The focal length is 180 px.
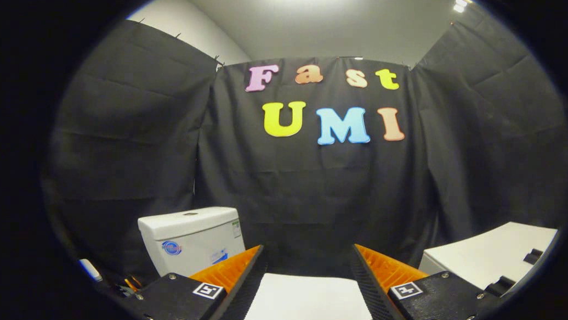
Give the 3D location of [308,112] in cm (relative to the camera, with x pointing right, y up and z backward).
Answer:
(16.3, 39.0, -122.8)

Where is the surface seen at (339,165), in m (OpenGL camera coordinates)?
(0.341, -0.037, -1.069)

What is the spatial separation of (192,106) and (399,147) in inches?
61.78

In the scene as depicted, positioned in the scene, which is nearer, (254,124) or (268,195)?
(268,195)

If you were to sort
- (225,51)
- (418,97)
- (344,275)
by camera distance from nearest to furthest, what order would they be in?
(344,275), (418,97), (225,51)

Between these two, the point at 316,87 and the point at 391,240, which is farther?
the point at 316,87

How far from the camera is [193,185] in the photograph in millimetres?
1151

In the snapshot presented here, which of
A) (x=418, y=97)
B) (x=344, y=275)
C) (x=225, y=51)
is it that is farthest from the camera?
(x=225, y=51)

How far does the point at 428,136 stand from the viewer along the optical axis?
880 millimetres

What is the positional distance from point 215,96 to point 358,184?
1.348 meters

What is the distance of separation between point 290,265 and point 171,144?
1.212m

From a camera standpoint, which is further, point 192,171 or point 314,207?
point 192,171

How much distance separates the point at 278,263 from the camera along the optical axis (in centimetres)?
98.7

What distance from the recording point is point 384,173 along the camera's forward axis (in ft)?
3.278

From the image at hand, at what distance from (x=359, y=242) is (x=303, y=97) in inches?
48.20

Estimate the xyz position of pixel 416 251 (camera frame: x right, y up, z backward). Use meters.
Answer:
(0.829, -0.673, -0.767)

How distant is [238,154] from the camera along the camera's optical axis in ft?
4.020

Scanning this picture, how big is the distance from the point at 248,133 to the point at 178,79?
0.829 m

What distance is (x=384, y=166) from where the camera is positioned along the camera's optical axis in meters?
1.013

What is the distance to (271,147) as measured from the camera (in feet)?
3.933

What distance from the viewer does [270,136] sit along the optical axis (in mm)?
1227

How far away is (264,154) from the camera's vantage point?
1.192 metres

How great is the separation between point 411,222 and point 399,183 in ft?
1.039
